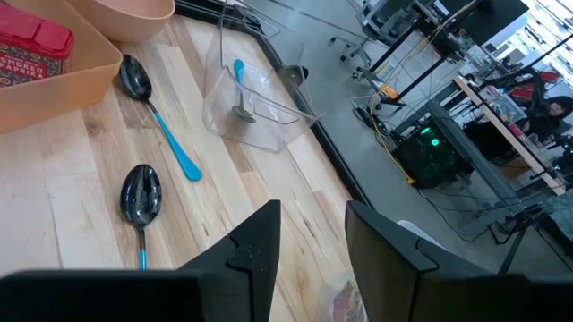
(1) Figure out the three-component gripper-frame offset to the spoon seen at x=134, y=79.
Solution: 21.9 centimetres left, 2.4 centimetres up, 31.5 centimetres forward
